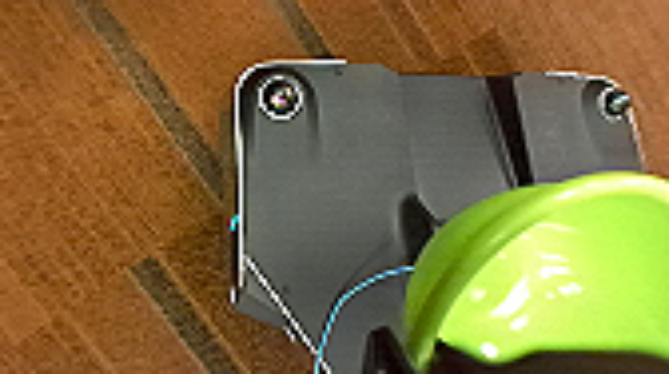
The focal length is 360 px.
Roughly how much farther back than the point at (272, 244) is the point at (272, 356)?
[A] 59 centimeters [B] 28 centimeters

[B] 28 centimeters

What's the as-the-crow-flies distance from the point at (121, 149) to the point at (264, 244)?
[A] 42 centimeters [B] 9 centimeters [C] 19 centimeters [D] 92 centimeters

[A] 42 centimeters

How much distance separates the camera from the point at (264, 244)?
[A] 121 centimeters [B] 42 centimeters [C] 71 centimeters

[B] 42 centimeters

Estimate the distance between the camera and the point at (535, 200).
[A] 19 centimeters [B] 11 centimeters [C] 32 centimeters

[B] 11 centimeters

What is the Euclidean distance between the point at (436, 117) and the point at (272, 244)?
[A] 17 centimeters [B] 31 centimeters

[B] 31 centimeters

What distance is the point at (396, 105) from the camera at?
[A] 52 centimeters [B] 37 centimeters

[A] 52 centimeters

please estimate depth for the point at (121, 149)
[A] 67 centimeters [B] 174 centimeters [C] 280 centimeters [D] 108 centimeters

[A] 67 centimeters

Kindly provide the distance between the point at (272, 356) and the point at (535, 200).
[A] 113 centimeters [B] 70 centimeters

[B] 70 centimeters

